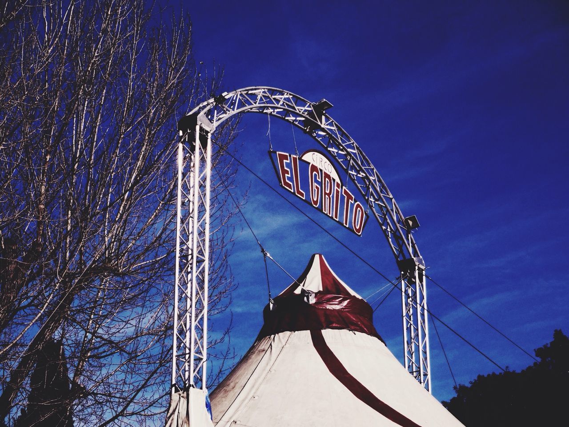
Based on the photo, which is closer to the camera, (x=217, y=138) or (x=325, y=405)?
(x=325, y=405)

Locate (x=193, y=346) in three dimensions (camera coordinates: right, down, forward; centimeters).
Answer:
(-110, 160, 666)

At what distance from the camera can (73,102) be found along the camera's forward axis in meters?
8.65

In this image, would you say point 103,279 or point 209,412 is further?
point 103,279

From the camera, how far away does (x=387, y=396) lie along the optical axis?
7.75 meters

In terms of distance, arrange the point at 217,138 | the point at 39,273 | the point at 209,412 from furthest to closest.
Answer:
1. the point at 217,138
2. the point at 39,273
3. the point at 209,412

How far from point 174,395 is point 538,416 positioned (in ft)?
66.3

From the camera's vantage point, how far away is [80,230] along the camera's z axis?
807 centimetres

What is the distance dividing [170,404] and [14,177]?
11.6 feet

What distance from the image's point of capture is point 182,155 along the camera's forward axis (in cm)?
788

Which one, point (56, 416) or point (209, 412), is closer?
point (209, 412)

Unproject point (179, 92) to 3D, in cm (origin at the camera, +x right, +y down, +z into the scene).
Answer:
(-205, -236, 1078)

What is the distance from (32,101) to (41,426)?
471cm

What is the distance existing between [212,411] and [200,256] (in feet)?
7.00

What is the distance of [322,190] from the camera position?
36.4ft

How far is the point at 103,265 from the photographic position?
8.35 meters

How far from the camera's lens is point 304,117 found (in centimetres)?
1136

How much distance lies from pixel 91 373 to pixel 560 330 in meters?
22.2

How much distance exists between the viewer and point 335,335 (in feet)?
28.1

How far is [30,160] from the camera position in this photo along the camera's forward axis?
26.6ft

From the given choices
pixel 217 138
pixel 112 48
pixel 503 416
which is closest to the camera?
pixel 112 48

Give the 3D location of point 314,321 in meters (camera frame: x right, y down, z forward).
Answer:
(0.48, 1.69, 8.62)

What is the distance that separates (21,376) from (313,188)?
6.03 meters
